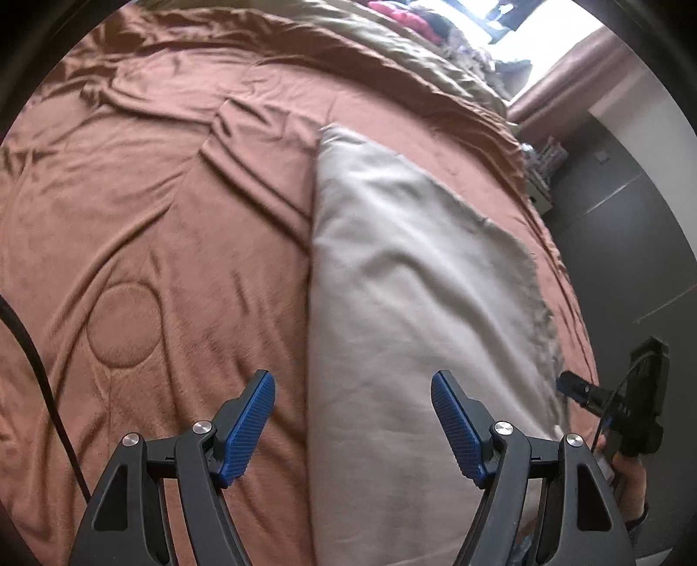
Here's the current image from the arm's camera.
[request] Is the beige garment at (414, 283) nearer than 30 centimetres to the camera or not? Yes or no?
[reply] Yes.
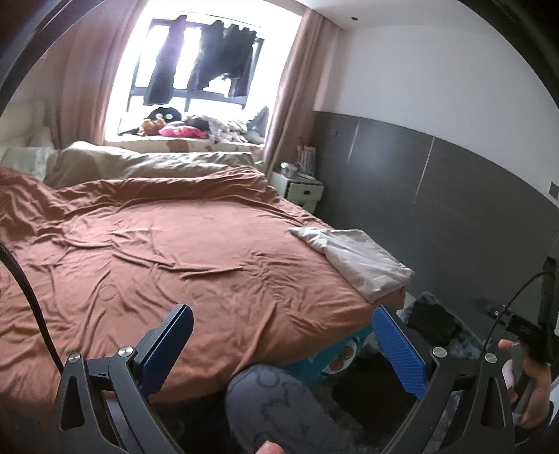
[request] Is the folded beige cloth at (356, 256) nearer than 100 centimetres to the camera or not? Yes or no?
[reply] Yes.
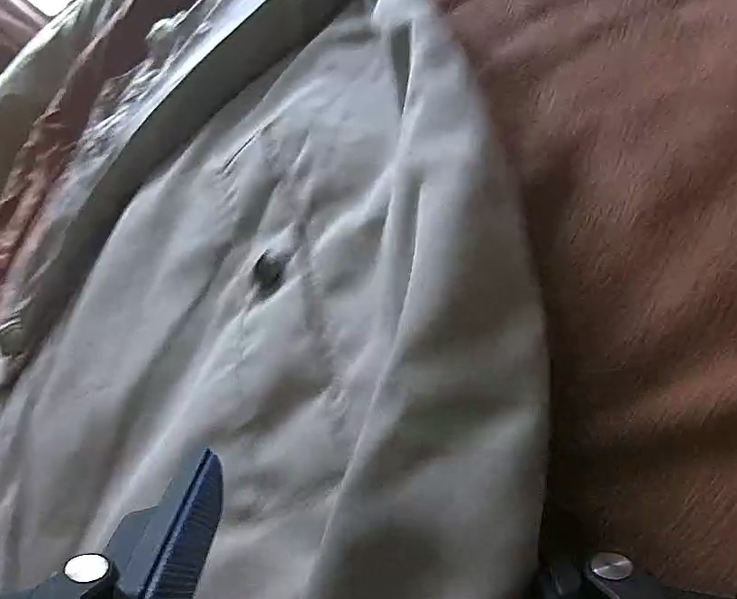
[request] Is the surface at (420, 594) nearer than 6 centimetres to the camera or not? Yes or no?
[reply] No.
